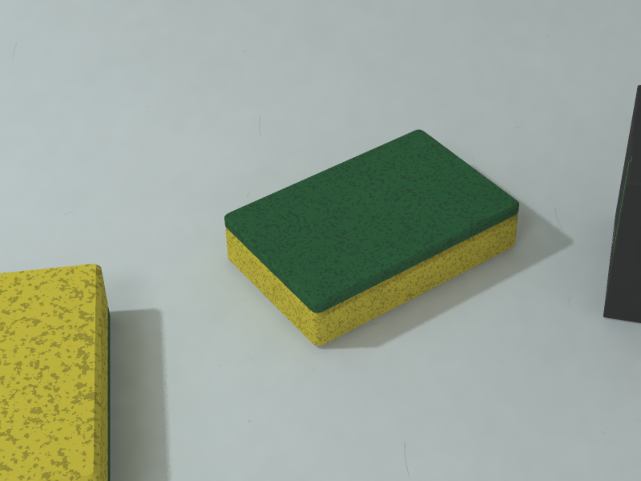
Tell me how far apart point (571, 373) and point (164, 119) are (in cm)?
25.7

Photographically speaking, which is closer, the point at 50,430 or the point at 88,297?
the point at 50,430

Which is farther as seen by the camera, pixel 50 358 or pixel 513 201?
pixel 513 201

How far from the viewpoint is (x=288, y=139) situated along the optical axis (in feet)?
2.033

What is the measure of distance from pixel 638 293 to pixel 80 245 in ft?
0.809

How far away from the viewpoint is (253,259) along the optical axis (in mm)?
524

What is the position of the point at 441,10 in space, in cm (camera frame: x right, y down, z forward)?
(7.0, -13.3, 71.3)

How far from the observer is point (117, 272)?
54.6cm

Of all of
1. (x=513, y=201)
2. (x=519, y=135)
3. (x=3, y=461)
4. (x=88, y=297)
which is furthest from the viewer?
(x=519, y=135)

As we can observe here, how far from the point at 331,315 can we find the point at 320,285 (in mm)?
13

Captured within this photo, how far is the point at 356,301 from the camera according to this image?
50.4cm

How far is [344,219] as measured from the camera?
53.0 centimetres

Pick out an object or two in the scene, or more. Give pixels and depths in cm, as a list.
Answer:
- sponge [369,234]: 52.2 cm

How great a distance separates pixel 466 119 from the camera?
2.067 feet

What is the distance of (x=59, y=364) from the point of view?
0.463 meters

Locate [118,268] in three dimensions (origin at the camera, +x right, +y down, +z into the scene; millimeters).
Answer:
(-90, 13, 548)

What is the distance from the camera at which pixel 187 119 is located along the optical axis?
2.082 ft

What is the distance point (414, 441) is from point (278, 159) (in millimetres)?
189
